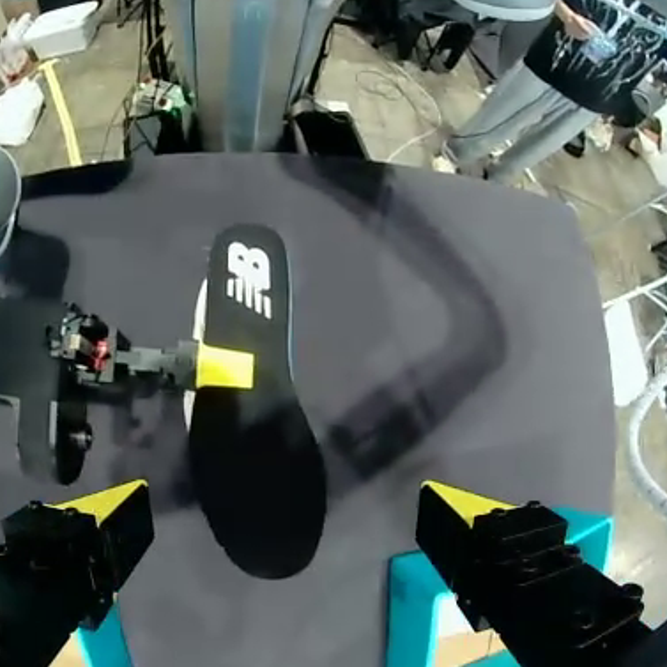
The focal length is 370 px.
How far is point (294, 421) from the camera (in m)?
0.242
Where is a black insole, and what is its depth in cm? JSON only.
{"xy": [257, 462], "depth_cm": 23.3}
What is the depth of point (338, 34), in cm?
169.3
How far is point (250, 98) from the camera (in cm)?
72.2
